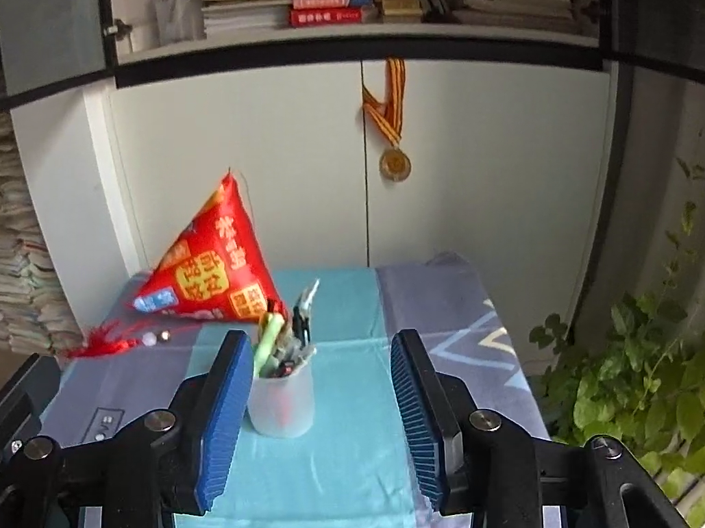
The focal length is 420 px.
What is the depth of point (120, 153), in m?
0.821
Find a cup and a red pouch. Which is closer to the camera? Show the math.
Cup: pixel (279, 404), depth: about 36.3 cm
Red pouch: pixel (215, 274), depth: about 51.1 cm
Compare the depths: 36.3 < 51.1
Answer: cup
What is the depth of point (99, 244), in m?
0.854
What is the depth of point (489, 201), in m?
0.817
